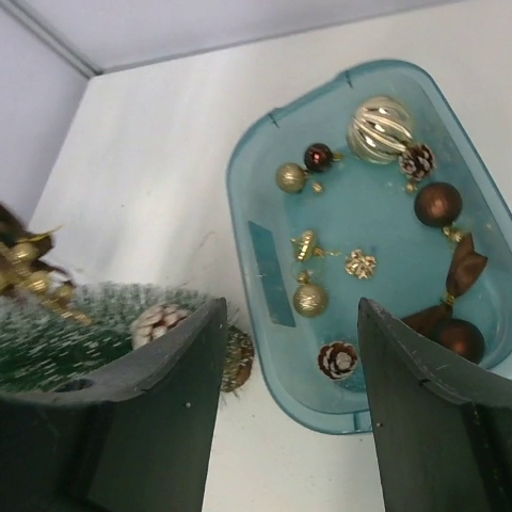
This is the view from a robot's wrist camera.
Query: If the picture were mirrored top-to-bottom, would the faceted brown ball at (437, 205) then sit nearer the top edge than the frosted pinecone at (158, 319)?
Result: no
Query: Panning a tight window horizontally from the frosted pinecone at (158, 319) toward the faceted brown ball at (437, 205): is that a pan to the right or left?
Result: right
Query: If a text caption were centered exactly between the faceted brown ball at (437, 205) and the frosted pinecone at (158, 319), on which side of the caption would the faceted brown ball at (437, 205) be: right or left?
Result: right
Query: With +z pointing forward from the camera, does the frosted pinecone at (158, 319) have the lesser z coordinate compared with the faceted brown ball at (437, 205)?
Result: yes
